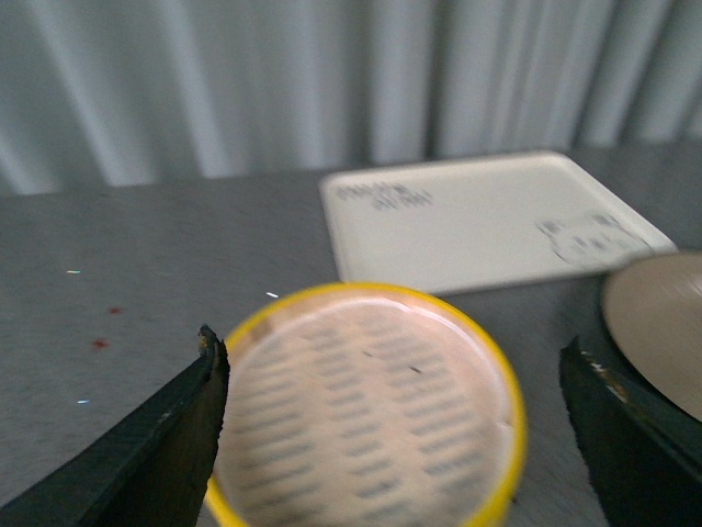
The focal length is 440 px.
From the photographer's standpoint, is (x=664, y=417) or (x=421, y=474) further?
(x=421, y=474)

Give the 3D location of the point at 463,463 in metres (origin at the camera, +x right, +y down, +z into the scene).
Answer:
(0.078, 0.134, 0.301)

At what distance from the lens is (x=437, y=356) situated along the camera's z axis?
378 mm

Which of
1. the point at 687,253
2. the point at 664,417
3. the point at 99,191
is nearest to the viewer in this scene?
the point at 664,417

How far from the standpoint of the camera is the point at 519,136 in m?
0.690

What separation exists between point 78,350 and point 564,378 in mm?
460

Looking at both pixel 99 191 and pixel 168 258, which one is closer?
pixel 168 258

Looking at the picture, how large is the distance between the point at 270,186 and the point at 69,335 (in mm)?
384

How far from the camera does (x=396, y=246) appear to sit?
0.539 metres

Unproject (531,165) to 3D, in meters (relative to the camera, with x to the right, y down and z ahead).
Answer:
(0.297, -0.172, 0.716)

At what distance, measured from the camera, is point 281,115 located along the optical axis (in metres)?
0.646

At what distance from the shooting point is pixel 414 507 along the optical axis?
273mm

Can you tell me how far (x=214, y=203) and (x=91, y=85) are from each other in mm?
225

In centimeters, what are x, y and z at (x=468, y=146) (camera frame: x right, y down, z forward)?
(18.9, -19.7, 69.9)

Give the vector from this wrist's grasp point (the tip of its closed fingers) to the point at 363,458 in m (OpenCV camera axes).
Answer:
(0.000, 0.110, 0.204)

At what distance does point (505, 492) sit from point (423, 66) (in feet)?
1.812

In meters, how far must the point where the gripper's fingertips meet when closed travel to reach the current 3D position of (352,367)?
0.273

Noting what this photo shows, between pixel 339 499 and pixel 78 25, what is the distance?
0.611 meters

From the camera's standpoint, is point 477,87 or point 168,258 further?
point 477,87

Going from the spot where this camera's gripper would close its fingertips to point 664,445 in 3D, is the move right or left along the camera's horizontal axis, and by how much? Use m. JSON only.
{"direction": "right", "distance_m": 0.042}

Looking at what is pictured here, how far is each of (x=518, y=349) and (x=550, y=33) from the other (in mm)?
453

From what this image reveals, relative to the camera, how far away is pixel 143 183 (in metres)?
0.681

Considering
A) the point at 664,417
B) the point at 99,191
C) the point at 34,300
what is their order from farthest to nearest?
the point at 99,191 → the point at 34,300 → the point at 664,417

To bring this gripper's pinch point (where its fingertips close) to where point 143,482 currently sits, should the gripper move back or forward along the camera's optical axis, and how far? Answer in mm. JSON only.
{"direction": "back", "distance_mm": 35}

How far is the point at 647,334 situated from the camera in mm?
385

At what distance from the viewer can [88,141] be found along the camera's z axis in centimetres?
63.6

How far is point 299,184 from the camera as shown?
74.0 centimetres
